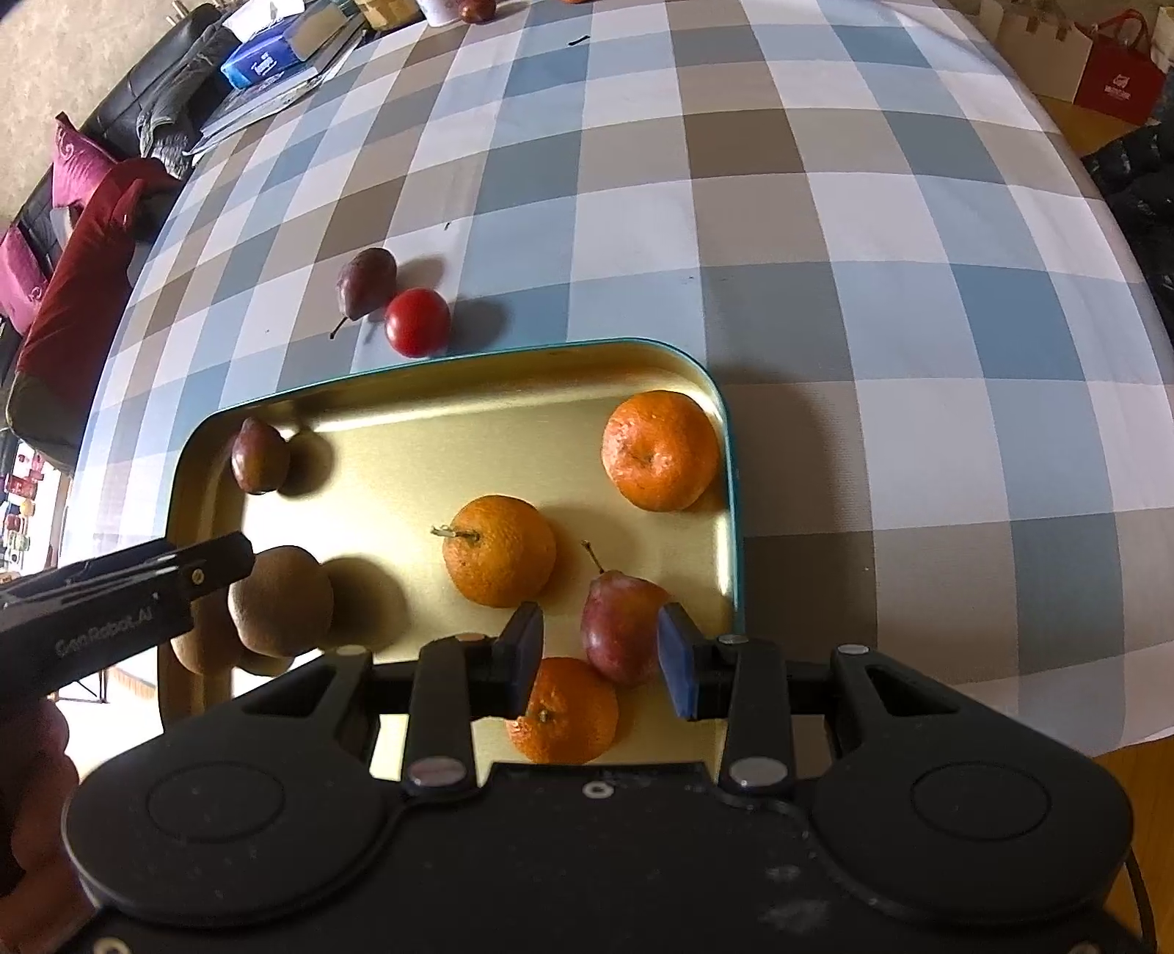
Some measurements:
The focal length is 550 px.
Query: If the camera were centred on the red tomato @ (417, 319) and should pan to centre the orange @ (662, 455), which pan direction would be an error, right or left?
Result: Left
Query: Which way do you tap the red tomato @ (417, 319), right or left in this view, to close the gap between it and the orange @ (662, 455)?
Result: Right
